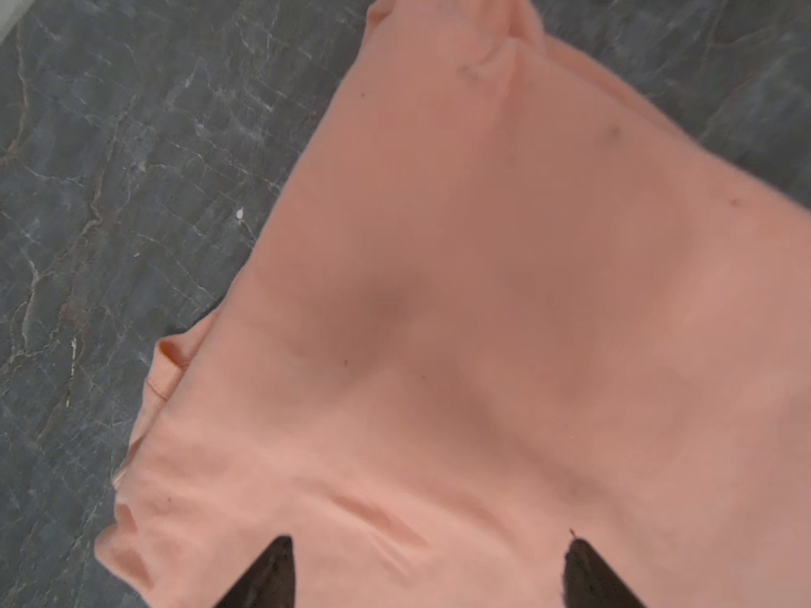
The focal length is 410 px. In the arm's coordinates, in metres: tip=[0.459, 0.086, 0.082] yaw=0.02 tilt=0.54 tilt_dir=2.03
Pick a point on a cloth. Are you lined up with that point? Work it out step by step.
Cloth: pixel (536, 332)
Spot straight below the gripper: (469, 462)
Error right in the picture ≈ 0.026 m
Error up in the picture ≈ 0.047 m
Picture right, in the arm's axes = (cos(yaw), sin(yaw)) = (cos(0.02), sin(0.02)) = (1.000, 0.020)
Picture up, in the arm's axes = (-sin(yaw), cos(yaw)) = (-0.020, 1.000)
Move = error right × picture right + error up × picture up = 0.026 × (1.000, 0.020) + 0.047 × (-0.020, 1.000) = (0.025, 0.048) m
New position = tip + move = (0.459, 0.086) + (0.025, 0.048) = (0.484, 0.134) m
Length of the move = √(0.025² + 0.048²) = 0.054 m
Lined up (within 0.02 m)? 0.054 ≥ 0.02, so no
